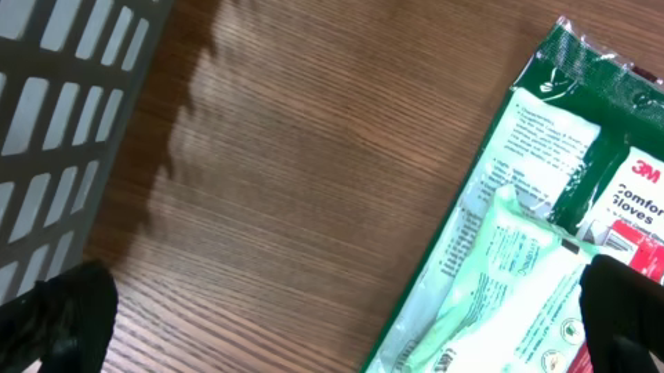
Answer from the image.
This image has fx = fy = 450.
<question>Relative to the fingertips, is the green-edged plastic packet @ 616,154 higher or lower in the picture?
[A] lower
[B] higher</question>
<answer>B</answer>
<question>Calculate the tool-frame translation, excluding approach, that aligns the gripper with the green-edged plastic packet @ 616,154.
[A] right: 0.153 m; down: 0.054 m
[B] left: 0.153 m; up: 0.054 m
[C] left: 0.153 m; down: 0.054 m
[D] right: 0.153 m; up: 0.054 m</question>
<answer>A</answer>
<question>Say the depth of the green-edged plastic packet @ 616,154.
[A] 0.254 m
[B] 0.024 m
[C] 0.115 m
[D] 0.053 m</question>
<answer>A</answer>
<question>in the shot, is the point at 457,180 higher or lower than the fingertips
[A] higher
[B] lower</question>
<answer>A</answer>
